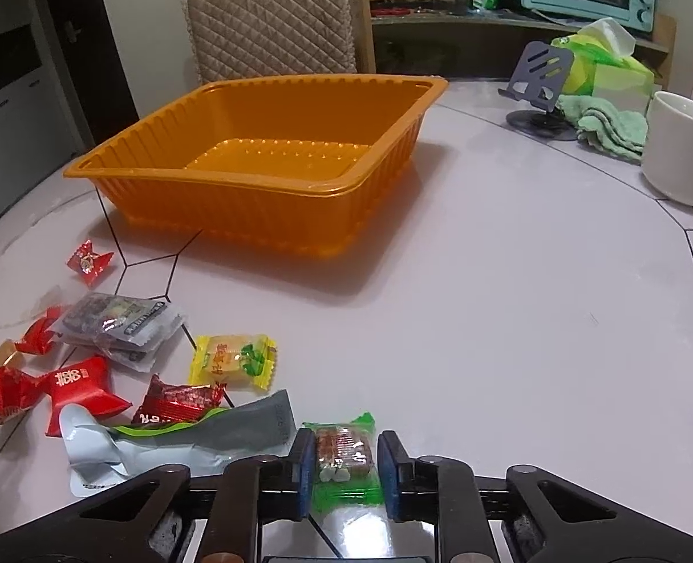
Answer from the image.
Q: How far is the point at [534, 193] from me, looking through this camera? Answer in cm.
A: Maybe 31 cm.
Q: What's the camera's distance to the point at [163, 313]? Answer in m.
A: The camera is 0.23 m from the point at [163, 313].
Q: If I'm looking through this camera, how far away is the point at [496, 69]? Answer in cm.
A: Its depth is about 125 cm.
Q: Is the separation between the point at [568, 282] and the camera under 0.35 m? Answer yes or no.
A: Yes.
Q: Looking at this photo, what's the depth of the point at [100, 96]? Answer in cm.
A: Depth: 252 cm.
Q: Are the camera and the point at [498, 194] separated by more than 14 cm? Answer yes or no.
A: Yes.
